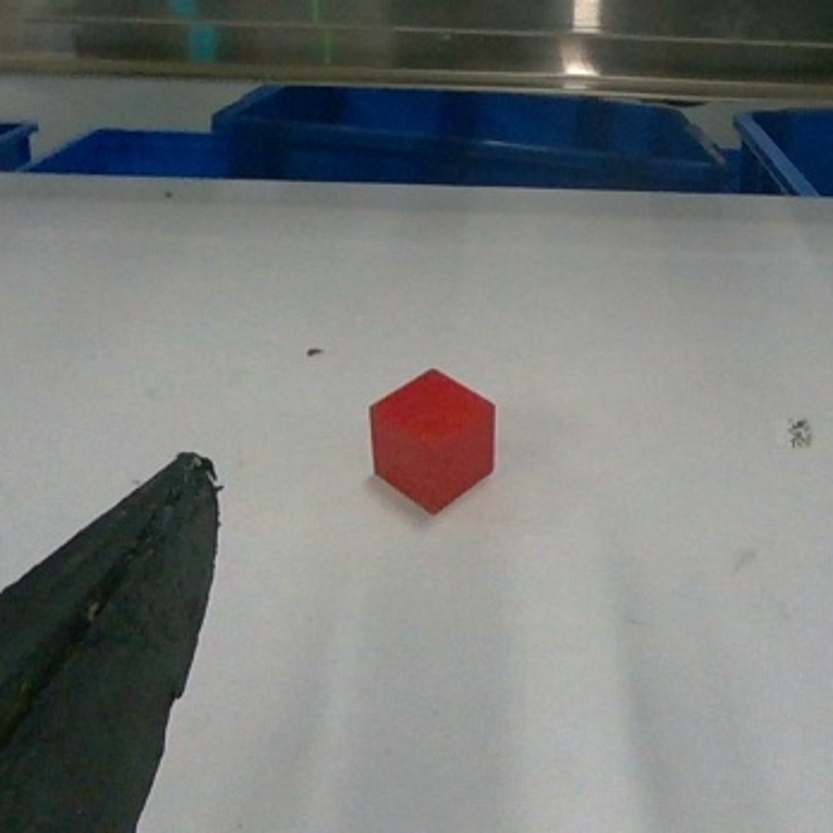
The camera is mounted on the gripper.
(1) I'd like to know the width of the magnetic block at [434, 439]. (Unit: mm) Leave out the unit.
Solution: 53
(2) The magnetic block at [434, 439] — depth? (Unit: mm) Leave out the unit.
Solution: 357
